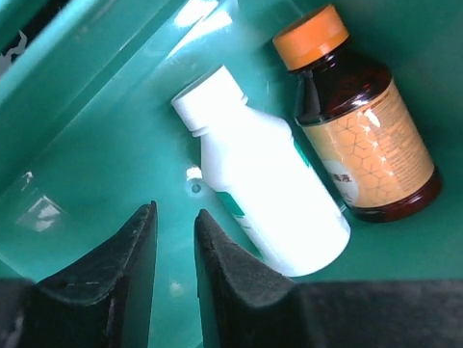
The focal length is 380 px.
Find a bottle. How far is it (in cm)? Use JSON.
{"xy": [353, 117], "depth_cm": 15.5}
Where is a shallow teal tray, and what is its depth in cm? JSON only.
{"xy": [77, 139], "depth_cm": 19.0}
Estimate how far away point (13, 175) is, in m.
0.188
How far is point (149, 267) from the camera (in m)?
0.131
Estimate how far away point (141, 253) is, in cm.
10.6
